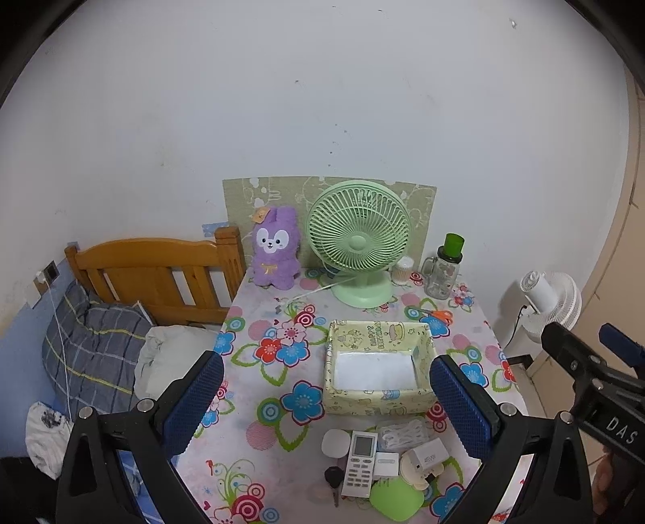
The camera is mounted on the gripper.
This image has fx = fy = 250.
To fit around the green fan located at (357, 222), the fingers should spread 20.9 centimeters.
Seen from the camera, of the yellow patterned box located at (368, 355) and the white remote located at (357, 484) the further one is the yellow patterned box.
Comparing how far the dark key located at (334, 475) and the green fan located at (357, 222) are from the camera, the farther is the green fan.
